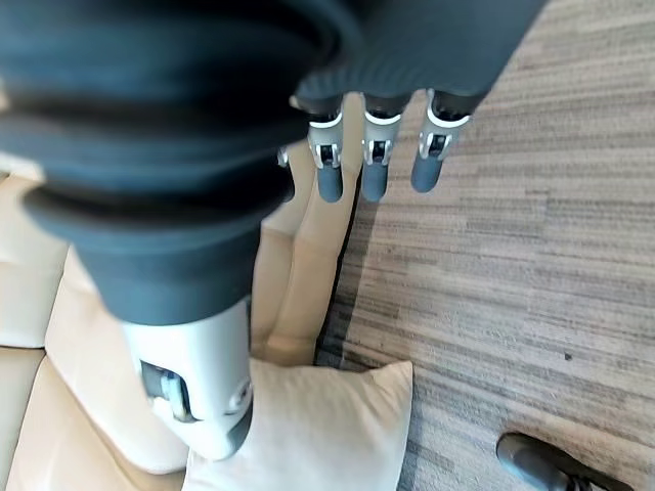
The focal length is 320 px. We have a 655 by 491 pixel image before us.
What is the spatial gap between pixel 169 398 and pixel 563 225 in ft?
2.19

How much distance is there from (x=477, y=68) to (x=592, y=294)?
0.61 meters

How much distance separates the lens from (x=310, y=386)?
511 mm

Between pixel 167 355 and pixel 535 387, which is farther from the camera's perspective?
pixel 535 387

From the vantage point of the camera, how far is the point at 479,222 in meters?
0.63

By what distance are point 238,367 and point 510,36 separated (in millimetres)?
89

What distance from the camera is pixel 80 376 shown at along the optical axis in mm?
644

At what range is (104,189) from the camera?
0.04 meters

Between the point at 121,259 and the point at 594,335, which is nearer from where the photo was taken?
the point at 121,259

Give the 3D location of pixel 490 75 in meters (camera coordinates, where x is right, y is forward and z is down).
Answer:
(0.044, 0.080, -0.046)

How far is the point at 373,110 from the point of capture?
12.5 centimetres

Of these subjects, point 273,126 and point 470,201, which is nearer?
point 273,126

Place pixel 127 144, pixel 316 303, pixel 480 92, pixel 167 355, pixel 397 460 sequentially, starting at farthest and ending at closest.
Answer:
1. pixel 316 303
2. pixel 397 460
3. pixel 480 92
4. pixel 167 355
5. pixel 127 144

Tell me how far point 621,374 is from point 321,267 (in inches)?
20.22

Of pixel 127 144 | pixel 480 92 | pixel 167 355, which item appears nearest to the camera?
pixel 127 144

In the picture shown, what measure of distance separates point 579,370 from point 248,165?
2.137ft

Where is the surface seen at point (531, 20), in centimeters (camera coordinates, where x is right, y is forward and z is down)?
(3.9, 5.7, -4.3)

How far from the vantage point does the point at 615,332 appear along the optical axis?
486mm

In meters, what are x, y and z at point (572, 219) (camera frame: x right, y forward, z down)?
(0.437, 0.543, -0.068)

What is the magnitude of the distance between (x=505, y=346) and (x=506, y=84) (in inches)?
19.98

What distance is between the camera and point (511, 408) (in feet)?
1.80

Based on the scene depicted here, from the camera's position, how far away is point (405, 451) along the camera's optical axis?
633mm

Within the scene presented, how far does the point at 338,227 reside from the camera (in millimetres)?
718
